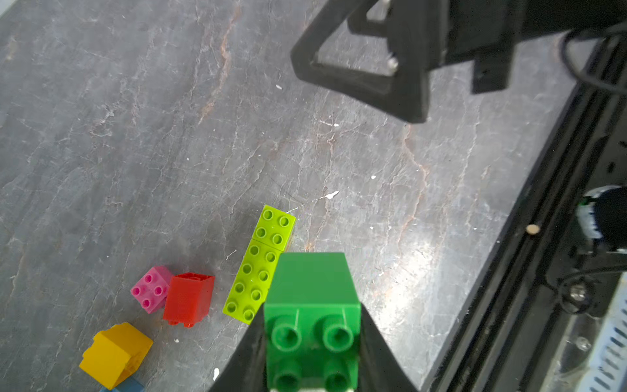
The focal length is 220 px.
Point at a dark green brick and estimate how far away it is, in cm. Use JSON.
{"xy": [313, 288], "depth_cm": 7.9}
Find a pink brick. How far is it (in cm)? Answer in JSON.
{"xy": [151, 288], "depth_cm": 23.0}
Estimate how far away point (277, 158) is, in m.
0.274
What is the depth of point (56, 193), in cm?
26.6
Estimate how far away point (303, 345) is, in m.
0.072
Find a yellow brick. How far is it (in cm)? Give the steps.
Pixel: (115, 353)
Edges: (93, 338), (137, 370)
Size in the image = sqrt((137 - 93)**2 + (370 - 338)**2) = 54 px
Physical size ~ 5.2 cm
Distance from the camera = focal length * physical size / size in the image = 220 * 5.2 / 54 = 21.2 cm
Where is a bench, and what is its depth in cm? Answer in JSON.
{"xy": [136, 119], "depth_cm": 28.1}
